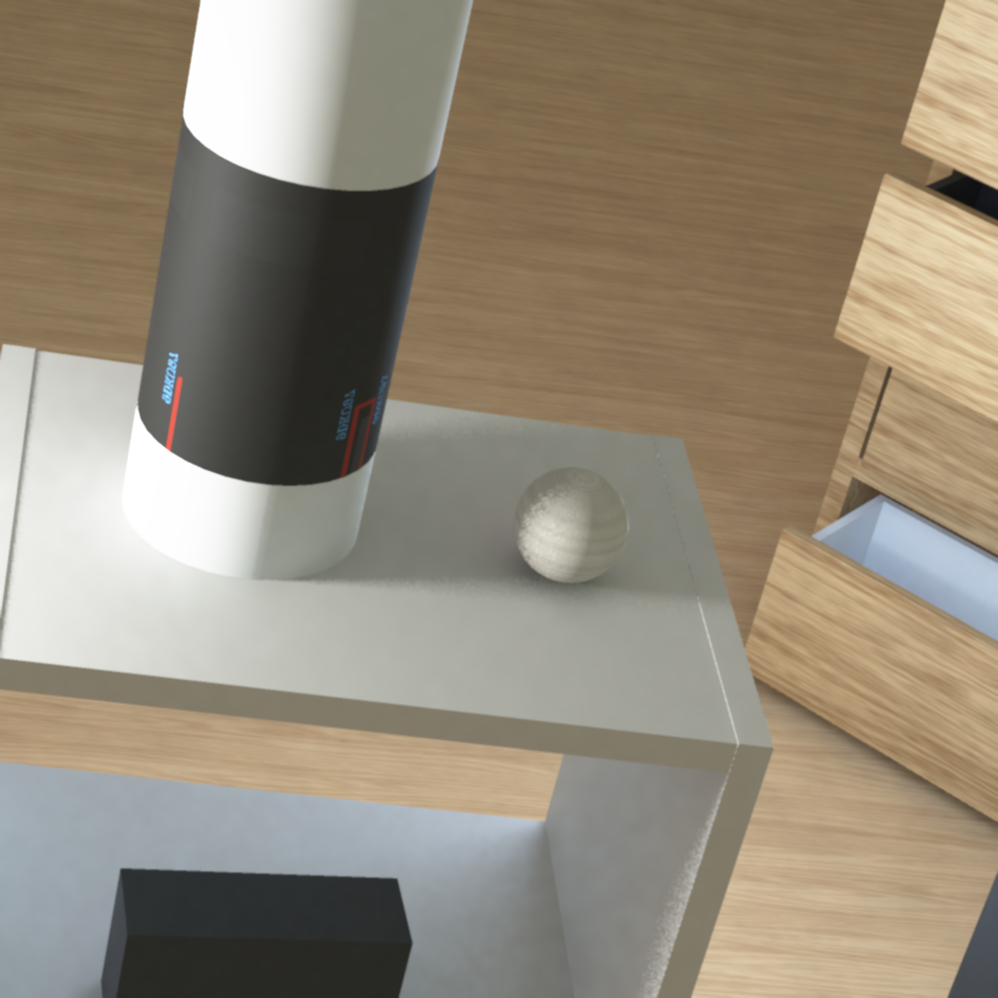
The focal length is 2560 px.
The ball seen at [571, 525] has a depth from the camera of 0.93 meters.
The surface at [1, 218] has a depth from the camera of 2.52 meters.
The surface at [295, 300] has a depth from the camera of 0.86 meters.
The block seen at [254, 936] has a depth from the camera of 0.98 meters.
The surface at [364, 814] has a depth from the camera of 1.15 meters.
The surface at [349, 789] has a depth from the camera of 1.86 meters.
